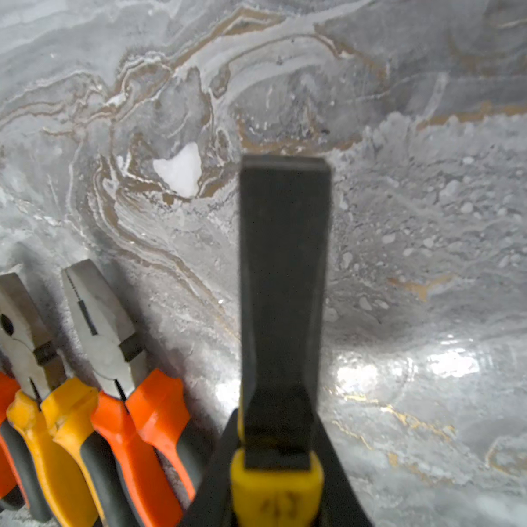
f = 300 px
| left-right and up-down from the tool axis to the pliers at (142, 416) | 5.9 cm to the left, then 2.5 cm down |
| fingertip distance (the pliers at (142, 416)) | 6.8 cm |
